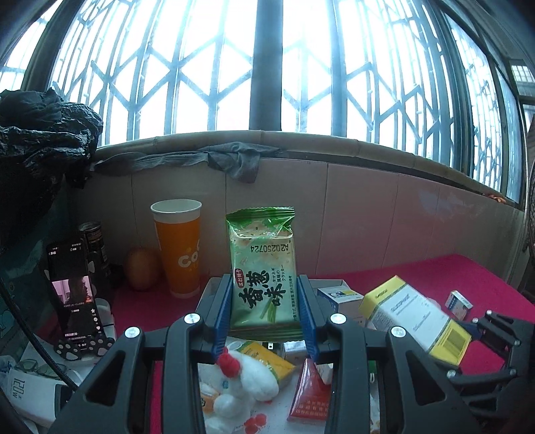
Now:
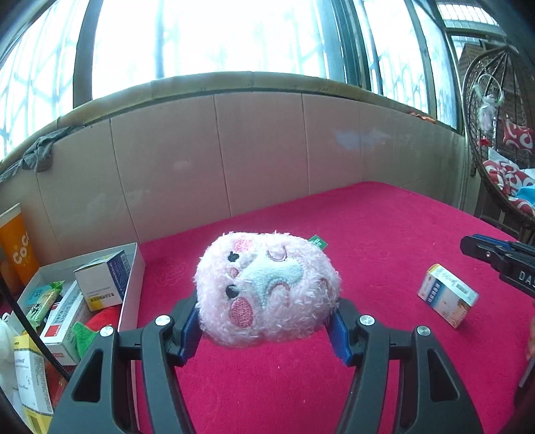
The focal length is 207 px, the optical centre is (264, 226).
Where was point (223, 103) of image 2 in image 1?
[401, 182]
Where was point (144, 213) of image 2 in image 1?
[330, 251]
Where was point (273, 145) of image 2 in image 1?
[418, 219]
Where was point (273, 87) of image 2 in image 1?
[422, 170]
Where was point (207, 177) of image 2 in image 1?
[379, 235]
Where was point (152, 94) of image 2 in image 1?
[355, 153]
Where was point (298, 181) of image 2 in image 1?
[422, 248]
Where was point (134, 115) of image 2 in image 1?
[347, 169]
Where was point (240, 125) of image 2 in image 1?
[406, 201]
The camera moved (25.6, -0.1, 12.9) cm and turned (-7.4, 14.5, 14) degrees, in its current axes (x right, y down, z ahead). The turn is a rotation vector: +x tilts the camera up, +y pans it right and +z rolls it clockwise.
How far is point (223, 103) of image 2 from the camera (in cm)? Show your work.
In image 1: (401, 182)
Lens distortion: too large to triangulate
Depth by eye ≈ 32.8 cm
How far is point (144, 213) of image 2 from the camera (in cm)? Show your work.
In image 1: (330, 251)
Lens distortion: too large to triangulate
Depth by eye ≈ 33.6 cm
